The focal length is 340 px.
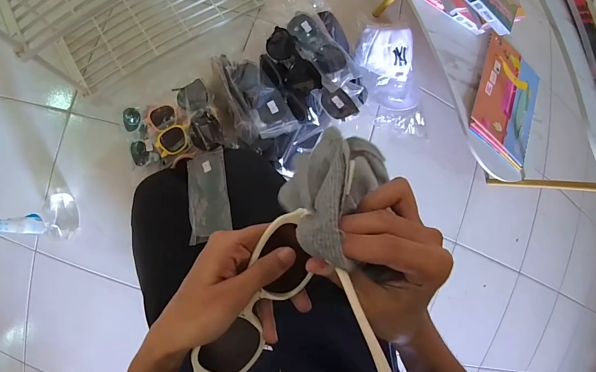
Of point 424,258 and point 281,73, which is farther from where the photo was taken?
point 281,73

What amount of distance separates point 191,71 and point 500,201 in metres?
0.803

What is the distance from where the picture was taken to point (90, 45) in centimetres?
56.7

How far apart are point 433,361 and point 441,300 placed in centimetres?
60.2

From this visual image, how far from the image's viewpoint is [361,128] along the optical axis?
0.690m

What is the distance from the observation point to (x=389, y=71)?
0.654 m

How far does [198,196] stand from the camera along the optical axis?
51.1 centimetres

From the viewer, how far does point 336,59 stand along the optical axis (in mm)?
594

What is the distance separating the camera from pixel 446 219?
2.454 ft

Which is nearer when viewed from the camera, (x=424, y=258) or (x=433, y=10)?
(x=424, y=258)

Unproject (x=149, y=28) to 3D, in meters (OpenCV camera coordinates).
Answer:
(-0.275, -0.323, 0.576)

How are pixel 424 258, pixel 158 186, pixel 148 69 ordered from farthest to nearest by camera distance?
pixel 148 69
pixel 158 186
pixel 424 258

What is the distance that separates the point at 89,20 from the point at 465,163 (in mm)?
892

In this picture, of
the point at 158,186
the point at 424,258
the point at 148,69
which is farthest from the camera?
the point at 148,69

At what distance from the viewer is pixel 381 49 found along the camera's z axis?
24.84 inches

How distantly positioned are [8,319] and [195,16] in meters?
0.783

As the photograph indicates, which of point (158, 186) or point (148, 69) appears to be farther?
point (148, 69)

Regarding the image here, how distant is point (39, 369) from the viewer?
0.521 meters

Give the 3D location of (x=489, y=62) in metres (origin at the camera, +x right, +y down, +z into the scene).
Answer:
(0.425, -0.279, 0.622)

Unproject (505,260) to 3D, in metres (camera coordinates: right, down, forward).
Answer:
(0.586, 0.180, 0.802)

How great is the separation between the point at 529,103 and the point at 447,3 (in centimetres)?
30.6

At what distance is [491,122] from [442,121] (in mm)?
138

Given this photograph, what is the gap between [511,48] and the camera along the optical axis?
64.5 cm
